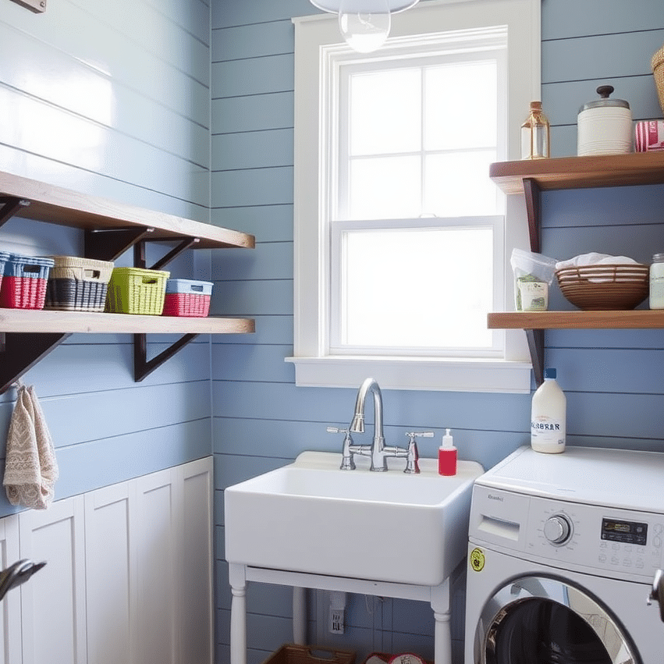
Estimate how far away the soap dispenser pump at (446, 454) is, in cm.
268.8
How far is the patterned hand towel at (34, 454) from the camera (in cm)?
197.6
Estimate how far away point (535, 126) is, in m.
2.441
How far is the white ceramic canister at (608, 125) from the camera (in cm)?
234.4
